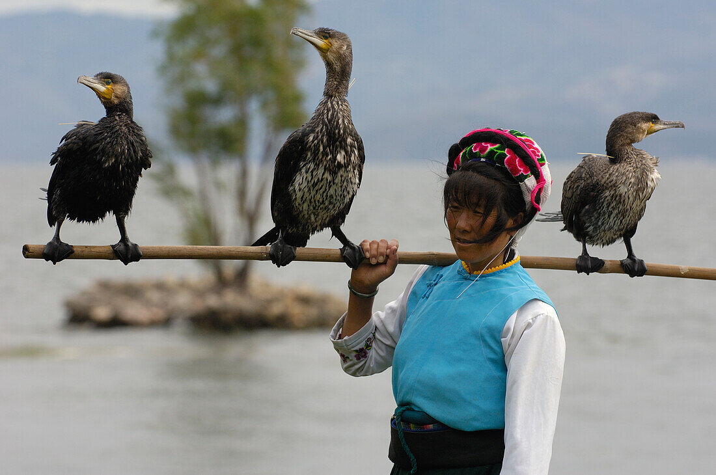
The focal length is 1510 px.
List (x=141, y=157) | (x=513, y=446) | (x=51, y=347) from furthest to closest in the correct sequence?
(x=51, y=347) → (x=141, y=157) → (x=513, y=446)

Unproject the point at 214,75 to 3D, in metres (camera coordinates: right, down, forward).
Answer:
(-2.73, -3.08, 28.78)

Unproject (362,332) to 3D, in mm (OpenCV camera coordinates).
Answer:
(17, 330, 5234)

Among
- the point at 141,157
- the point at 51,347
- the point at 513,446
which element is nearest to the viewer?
the point at 513,446

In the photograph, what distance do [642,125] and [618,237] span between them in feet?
2.37

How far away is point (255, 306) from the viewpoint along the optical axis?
31.0 m

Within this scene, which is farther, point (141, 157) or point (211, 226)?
point (211, 226)

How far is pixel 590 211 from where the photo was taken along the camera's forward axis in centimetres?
671

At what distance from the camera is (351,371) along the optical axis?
17.9 ft

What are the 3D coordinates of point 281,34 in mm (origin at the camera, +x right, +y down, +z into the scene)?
(-1479, -3921, 29250)

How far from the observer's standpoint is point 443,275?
16.3 ft

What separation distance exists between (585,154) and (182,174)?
2752 centimetres

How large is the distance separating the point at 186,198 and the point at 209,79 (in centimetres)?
307

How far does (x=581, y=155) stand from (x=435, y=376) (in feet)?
8.14

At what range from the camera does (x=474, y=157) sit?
4.43 meters

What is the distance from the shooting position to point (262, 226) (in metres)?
60.2

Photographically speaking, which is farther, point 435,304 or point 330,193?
point 330,193

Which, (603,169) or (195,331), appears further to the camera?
(195,331)

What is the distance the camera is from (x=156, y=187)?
30172mm

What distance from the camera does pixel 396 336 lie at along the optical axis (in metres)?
5.29

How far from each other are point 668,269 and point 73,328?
1063 inches

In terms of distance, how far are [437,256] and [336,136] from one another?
2.59 ft

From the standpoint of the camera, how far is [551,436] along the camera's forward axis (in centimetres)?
403
